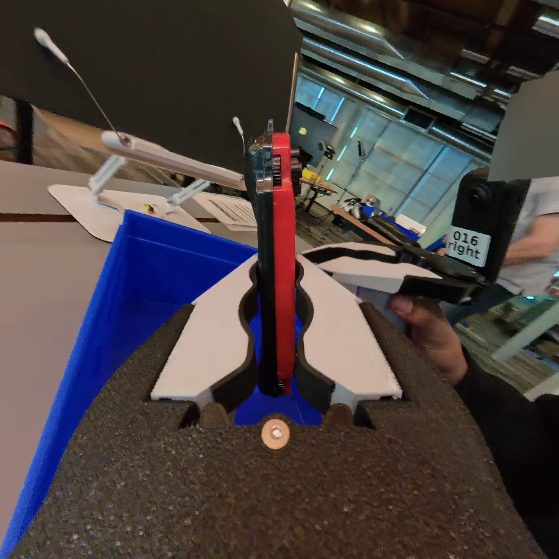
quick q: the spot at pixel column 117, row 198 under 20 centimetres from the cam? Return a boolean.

false

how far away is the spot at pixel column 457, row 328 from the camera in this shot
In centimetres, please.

375.9 centimetres

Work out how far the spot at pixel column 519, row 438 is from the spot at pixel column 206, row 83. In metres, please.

0.553 metres

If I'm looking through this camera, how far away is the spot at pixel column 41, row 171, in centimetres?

40.1 centimetres

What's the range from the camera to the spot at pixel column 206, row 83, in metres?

0.346 metres

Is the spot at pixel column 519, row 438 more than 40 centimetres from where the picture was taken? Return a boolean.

false

